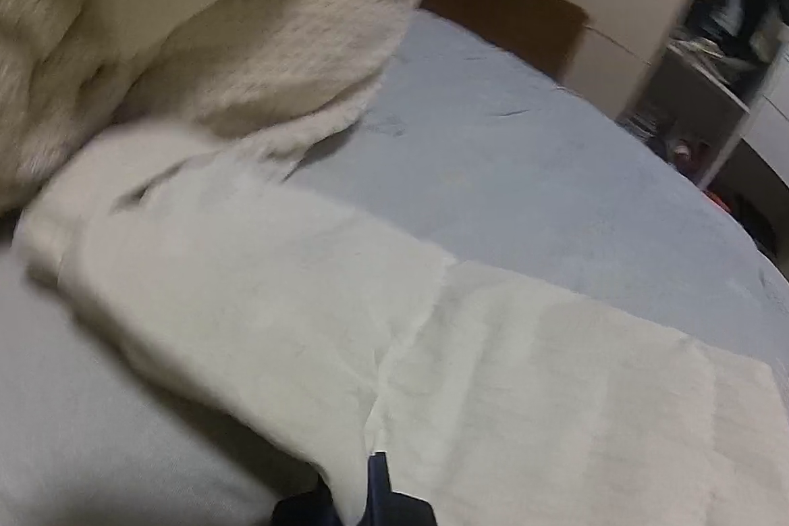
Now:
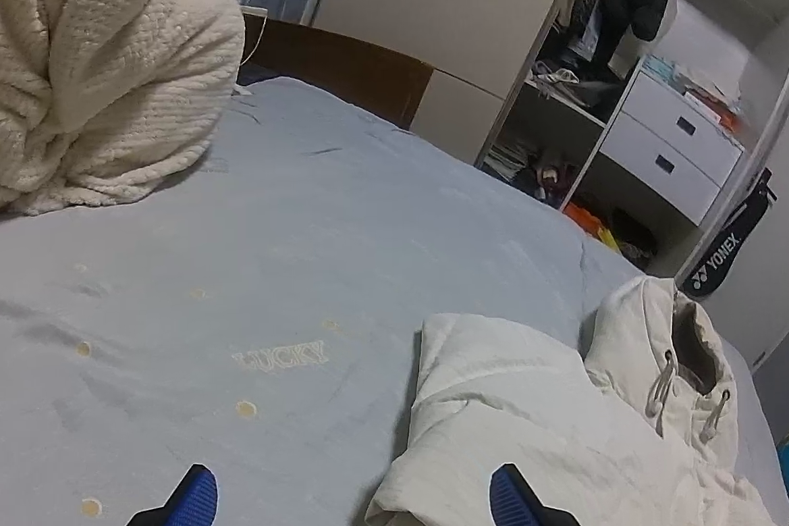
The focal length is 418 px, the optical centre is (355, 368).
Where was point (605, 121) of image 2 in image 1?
[750, 107]
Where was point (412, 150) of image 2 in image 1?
[594, 122]
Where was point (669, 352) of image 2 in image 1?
out of view
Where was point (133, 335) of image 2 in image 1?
out of view
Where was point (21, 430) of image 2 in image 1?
out of view
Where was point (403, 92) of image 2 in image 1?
[562, 42]
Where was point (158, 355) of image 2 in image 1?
out of view
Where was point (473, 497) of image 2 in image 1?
out of view
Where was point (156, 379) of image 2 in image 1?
out of view
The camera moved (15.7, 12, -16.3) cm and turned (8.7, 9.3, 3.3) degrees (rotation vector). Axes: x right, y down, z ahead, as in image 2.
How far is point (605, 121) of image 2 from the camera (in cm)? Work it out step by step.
In image 1: (750, 107)
Lens distortion: too large to triangulate
Depth by eye ≈ 109.9 cm
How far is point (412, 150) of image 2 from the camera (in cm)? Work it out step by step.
In image 1: (594, 122)
Lens distortion: too large to triangulate
Depth by eye ≈ 79.9 cm
